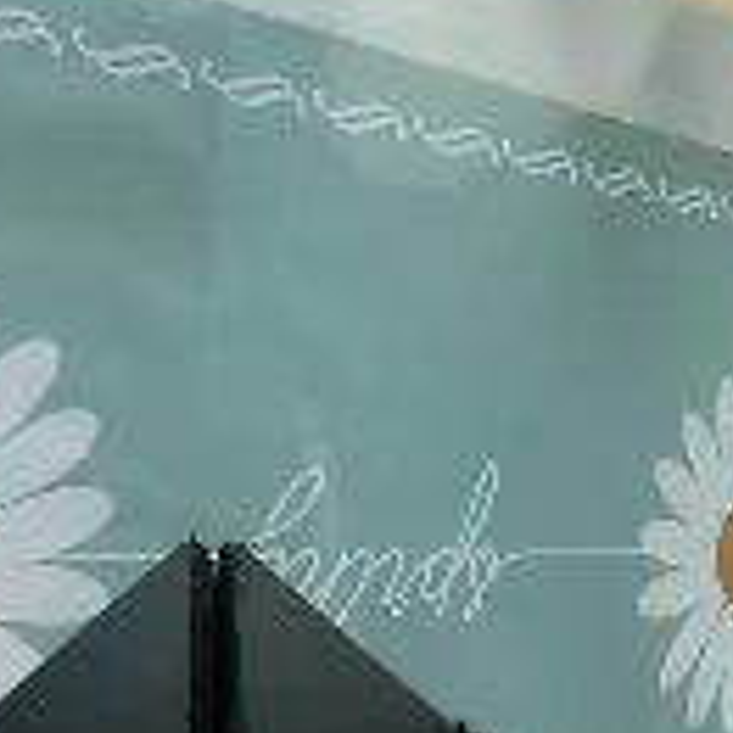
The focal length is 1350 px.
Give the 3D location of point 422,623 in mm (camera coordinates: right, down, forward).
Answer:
(15, 70, 368)

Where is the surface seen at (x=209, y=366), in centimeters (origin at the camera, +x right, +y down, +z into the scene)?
(-3.7, 0.0, 32.0)

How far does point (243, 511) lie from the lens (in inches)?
12.87

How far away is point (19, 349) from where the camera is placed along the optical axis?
0.286m

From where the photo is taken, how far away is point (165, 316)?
311mm

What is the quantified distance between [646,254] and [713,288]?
37 mm

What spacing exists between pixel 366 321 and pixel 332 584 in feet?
0.226

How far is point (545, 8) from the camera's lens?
0.397 m

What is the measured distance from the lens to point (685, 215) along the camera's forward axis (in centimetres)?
44.5

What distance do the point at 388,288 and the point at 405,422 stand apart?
36 mm

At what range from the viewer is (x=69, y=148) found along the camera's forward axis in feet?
0.964

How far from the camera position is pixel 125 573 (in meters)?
0.304

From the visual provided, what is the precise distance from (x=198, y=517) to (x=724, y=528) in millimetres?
214

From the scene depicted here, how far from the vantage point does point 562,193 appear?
1.329ft

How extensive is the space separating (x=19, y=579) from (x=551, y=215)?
0.195m

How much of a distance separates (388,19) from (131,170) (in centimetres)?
9.1

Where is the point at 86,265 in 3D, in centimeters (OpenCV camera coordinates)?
(-6.2, -2.3, 29.7)

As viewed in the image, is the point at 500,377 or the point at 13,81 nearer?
the point at 13,81

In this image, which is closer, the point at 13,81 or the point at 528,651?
the point at 13,81

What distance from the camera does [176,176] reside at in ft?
1.027
